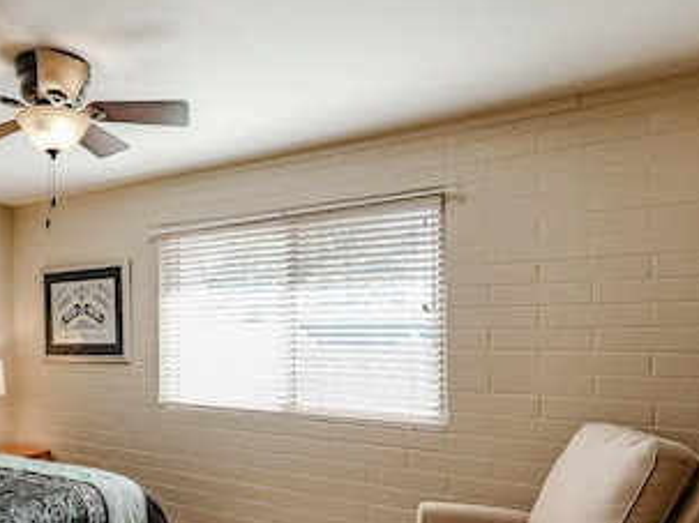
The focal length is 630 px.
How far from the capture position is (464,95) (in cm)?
310

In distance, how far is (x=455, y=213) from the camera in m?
3.32

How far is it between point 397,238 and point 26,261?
292 centimetres

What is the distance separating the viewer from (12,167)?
11.9ft

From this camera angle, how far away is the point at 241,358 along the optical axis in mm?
3711

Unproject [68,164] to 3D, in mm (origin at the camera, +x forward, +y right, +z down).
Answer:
(3641, -1685, -595)

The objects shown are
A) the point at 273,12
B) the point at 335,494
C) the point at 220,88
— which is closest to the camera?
the point at 273,12

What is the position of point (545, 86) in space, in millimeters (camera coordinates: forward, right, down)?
(3083, 775, -713)

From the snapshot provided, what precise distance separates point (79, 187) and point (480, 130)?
2577 millimetres

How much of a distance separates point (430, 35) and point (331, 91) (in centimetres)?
55

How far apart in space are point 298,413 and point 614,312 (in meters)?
1.58

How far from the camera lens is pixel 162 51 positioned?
2.42 meters

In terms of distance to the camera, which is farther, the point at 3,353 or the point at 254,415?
the point at 3,353

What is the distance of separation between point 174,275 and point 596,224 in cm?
232

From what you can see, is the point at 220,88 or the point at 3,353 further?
the point at 3,353

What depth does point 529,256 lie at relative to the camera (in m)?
3.17

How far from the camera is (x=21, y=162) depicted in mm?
3539

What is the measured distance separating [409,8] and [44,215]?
3.28 m

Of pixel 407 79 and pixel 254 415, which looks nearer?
pixel 407 79

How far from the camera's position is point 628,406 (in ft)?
9.67

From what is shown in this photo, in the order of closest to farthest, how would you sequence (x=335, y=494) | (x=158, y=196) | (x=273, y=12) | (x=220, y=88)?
(x=273, y=12), (x=220, y=88), (x=335, y=494), (x=158, y=196)

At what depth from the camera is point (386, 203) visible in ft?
11.3

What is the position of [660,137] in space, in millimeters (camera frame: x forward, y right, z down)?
(3054, 1208, -474)
